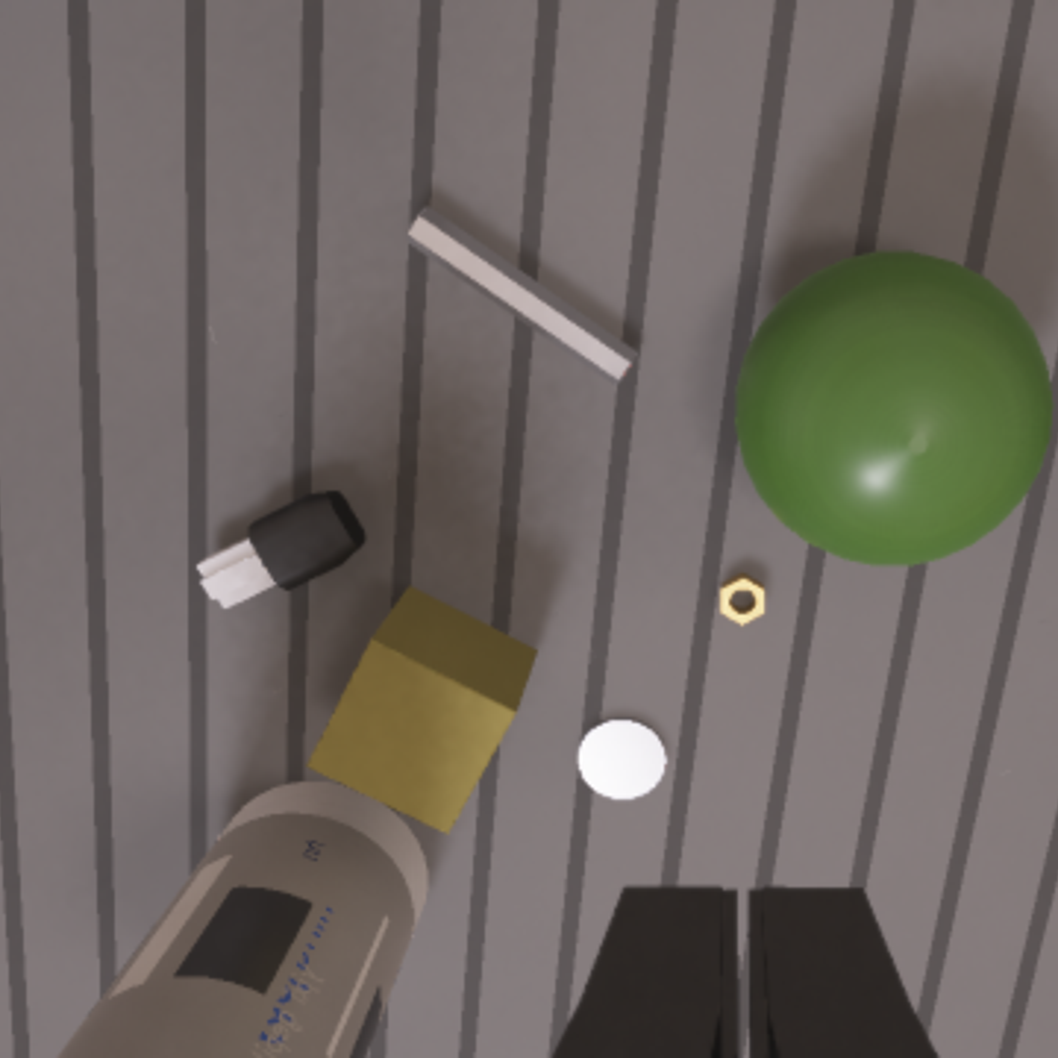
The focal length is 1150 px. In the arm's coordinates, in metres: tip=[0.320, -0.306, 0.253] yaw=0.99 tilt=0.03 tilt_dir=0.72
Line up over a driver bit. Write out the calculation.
Driver bit: pixel (521, 295)
Where the gripper would land: (719, 510)
Gap right in the image ≈ -0.040 m
Gap up in the image ≈ 0.050 m
Image right, in the arm's axes = (cos(yaw), sin(yaw)) = (cos(0.99), sin(0.99)) = (0.549, 0.836)
Image up, in the arm's axes = (-sin(yaw), cos(yaw)) = (-0.836, 0.549)
Move = gap right × image right + gap up × image up = -0.040 × (0.549, 0.836) + 0.050 × (-0.836, 0.549) = (-0.064, -0.006) m
Goal = tip + move = (0.320, -0.306) + (-0.064, -0.006) = (0.256, -0.312) m
Distance to move = √((-0.064)² + (-0.006)²) = 0.064 m
Lined up before moving (within 0.02 m)? 0.064 ≥ 0.02, so no
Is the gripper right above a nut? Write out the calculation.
Nut: pixel (742, 609)
Where the gripper would land: (719, 510)
Gap right in the image ≈ 0.005 m
Gap up in the image ≈ -0.023 m
Image right, in the arm's axes = (cos(yaw), sin(yaw)) = (cos(0.99), sin(0.99)) = (0.549, 0.836)
Image up, in the arm's axes = (-sin(yaw), cos(yaw)) = (-0.836, 0.549)
Move = gap right × image right + gap up × image up = 0.005 × (0.549, 0.836) + (-0.023) × (-0.836, 0.549) = (0.022, -0.008) m
Goal = tip + move = (0.320, -0.306) + (0.022, -0.008) = (0.342, -0.314) m
Distance to move = √(0.022² + (-0.008)²) = 0.023 m
Lined up (within 0.02 m)? 0.023 ≥ 0.02, so no
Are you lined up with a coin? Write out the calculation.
Coin: pixel (621, 756)
Where the gripper would land: (719, 510)
Gap right in the image ≈ -0.025 m
Gap up in the image ≈ -0.061 m
Image right, in the arm's axes = (cos(yaw), sin(yaw)) = (cos(0.99), sin(0.99)) = (0.549, 0.836)
Image up, in the arm's axes = (-sin(yaw), cos(yaw)) = (-0.836, 0.549)
Move = gap right × image right + gap up × image up = -0.025 × (0.549, 0.836) + (-0.061) × (-0.836, 0.549) = (0.037, -0.054) m
Goal = tip + move = (0.320, -0.306) + (0.037, -0.054) = (0.357, -0.360) m
Distance to move = √(0.037² + (-0.054)²) = 0.065 m
Lined up (within 0.02 m)? 0.065 ≥ 0.02, so no
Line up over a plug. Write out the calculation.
Plug: pixel (286, 548)
Where the gripper would land: (719, 510)
Gap right in the image ≈ -0.095 m
Gap up in the image ≈ -0.003 m
Image right, in the arm's axes = (cos(yaw), sin(yaw)) = (cos(0.99), sin(0.99)) = (0.549, 0.836)
Image up, in the arm's axes = (-sin(yaw), cos(yaw)) = (-0.836, 0.549)
Move = gap right × image right + gap up × image up = -0.095 × (0.549, 0.836) + (-0.003) × (-0.836, 0.549) = (-0.050, -0.081) m
Goal = tip + move = (0.320, -0.306) + (-0.050, -0.081) = (0.270, -0.387) m
Distance to move = √((-0.050)² + (-0.081)²) = 0.095 m
Lined up before moving (within 0.02 m)? 0.095 ≥ 0.02, so no
